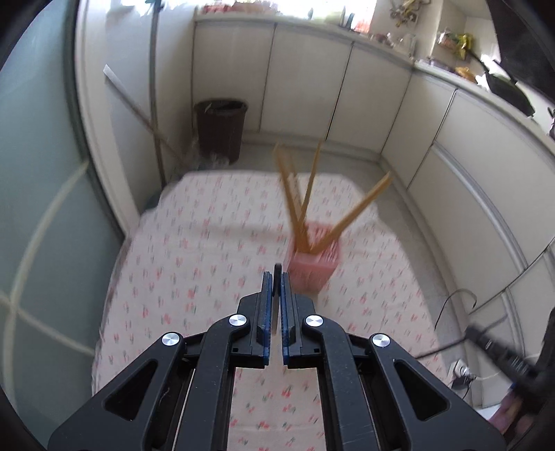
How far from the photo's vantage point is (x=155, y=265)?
0.343 meters

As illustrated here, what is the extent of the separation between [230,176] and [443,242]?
911 millimetres

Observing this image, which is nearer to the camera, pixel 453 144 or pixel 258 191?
pixel 258 191

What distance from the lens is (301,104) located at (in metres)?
1.039

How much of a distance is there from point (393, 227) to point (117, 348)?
1.084 m

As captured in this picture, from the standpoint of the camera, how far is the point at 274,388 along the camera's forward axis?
24.2 cm

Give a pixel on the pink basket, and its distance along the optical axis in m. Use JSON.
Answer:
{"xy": [314, 269], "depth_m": 0.299}

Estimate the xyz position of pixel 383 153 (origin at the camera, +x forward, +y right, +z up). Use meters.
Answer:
(1.245, 0.705, 0.490)

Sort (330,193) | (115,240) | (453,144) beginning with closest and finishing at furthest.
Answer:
1. (115,240)
2. (330,193)
3. (453,144)

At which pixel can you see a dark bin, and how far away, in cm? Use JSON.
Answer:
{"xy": [220, 130], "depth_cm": 86.1}

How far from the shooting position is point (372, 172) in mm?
1236

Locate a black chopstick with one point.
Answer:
[276, 274]

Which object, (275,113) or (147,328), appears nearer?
(147,328)

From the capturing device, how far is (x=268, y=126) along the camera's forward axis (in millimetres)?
1142

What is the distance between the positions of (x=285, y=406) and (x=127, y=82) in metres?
0.798

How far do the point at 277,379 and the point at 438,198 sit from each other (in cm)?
97.6

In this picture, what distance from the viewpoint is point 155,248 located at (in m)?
0.366

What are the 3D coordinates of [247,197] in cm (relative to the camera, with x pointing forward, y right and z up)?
(49.1, -7.0, 6.7)

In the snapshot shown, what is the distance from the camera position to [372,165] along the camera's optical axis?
4.303 ft

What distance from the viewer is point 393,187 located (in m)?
1.172
